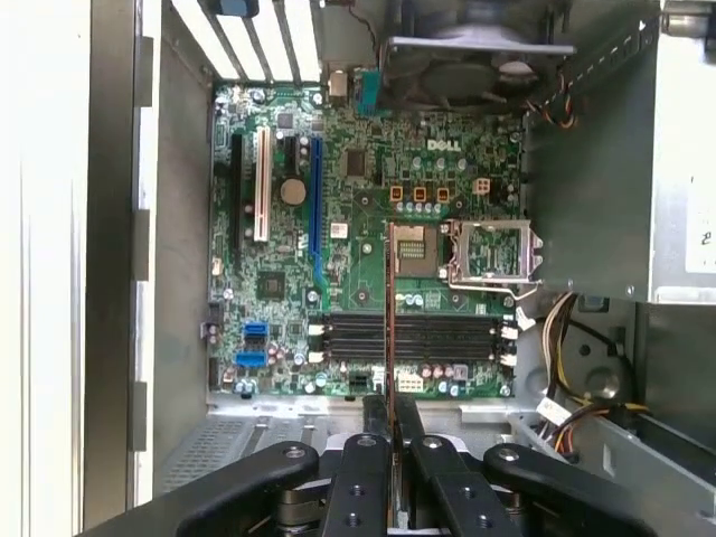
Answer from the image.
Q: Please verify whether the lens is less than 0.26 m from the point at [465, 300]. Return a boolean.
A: false
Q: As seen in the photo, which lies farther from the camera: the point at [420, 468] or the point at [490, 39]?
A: the point at [490, 39]
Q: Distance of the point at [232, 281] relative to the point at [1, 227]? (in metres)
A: 0.190 m
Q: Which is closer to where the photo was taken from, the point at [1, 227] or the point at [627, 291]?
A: the point at [627, 291]
